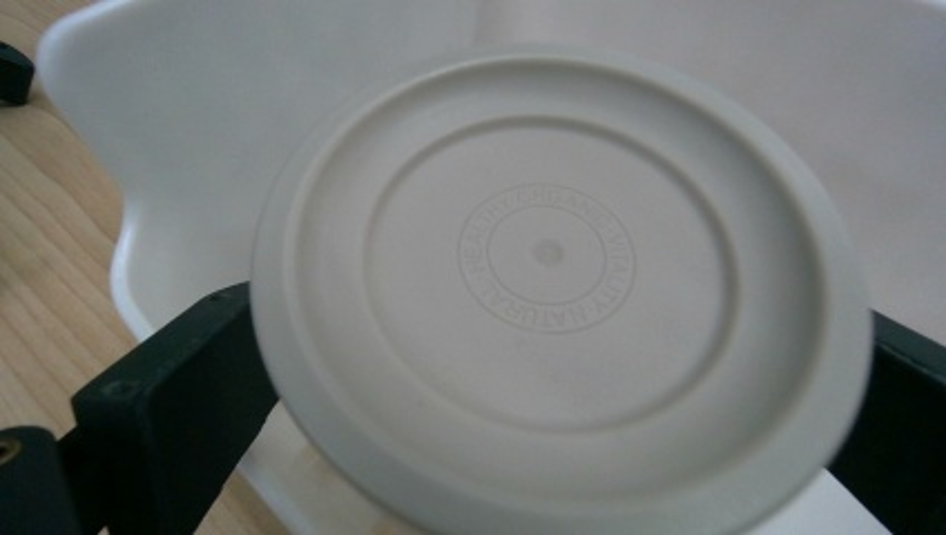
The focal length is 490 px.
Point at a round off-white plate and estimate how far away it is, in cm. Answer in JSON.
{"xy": [561, 302], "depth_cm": 6.6}
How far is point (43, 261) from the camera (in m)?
0.168
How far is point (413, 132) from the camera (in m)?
0.079
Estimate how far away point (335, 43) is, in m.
0.128
